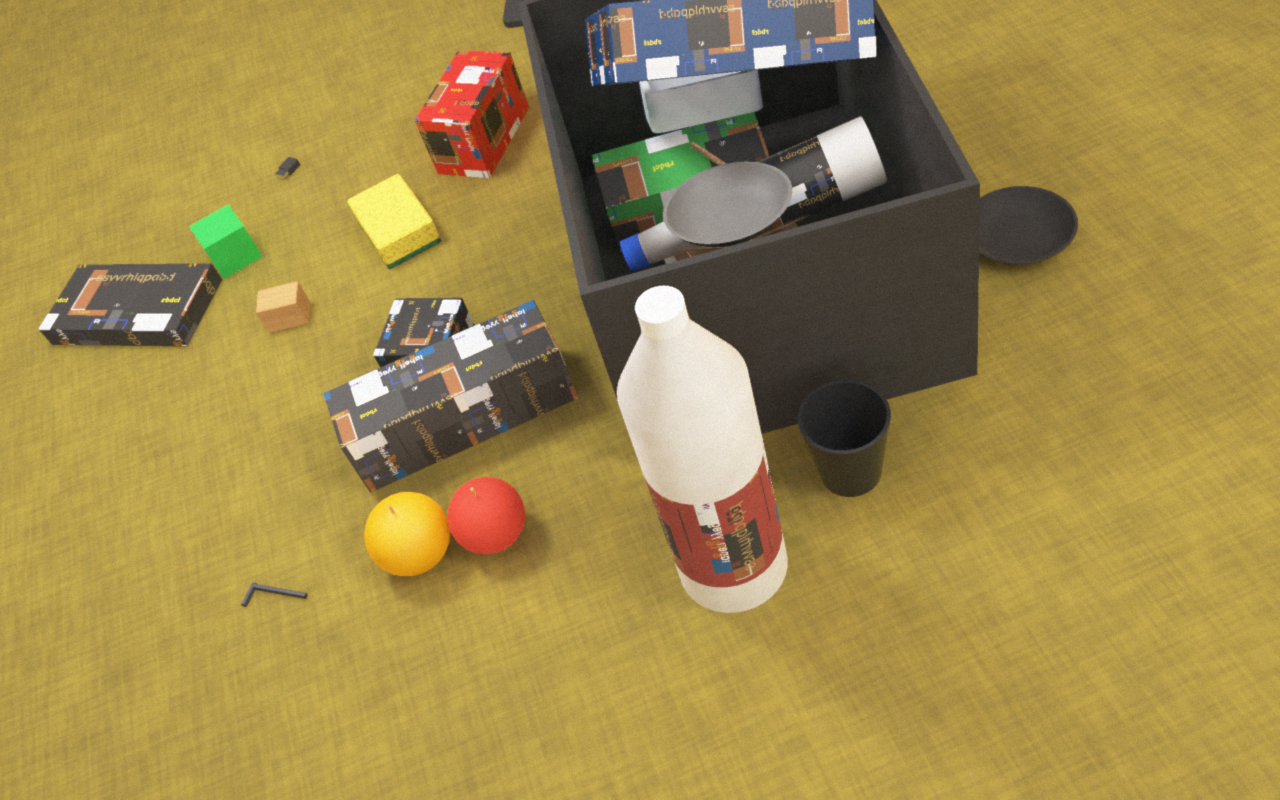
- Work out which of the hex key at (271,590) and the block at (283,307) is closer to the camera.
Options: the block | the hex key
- the hex key
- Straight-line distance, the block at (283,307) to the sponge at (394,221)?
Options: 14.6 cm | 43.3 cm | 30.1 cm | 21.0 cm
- 14.6 cm
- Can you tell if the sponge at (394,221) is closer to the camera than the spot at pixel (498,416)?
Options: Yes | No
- No
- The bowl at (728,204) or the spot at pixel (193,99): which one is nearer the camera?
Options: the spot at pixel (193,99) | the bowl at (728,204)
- the bowl at (728,204)
